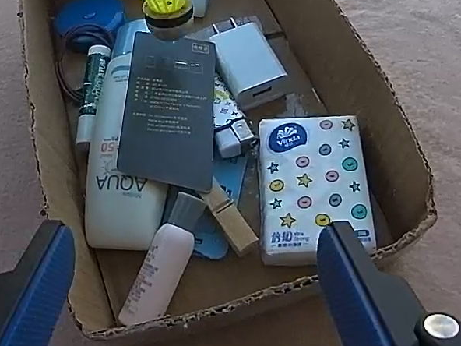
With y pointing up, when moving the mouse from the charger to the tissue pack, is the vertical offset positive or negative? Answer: negative
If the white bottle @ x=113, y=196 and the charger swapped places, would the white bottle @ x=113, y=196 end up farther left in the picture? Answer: no
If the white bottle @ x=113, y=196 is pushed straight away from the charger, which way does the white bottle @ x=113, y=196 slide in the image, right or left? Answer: left
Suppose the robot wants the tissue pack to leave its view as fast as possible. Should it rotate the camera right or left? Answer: left
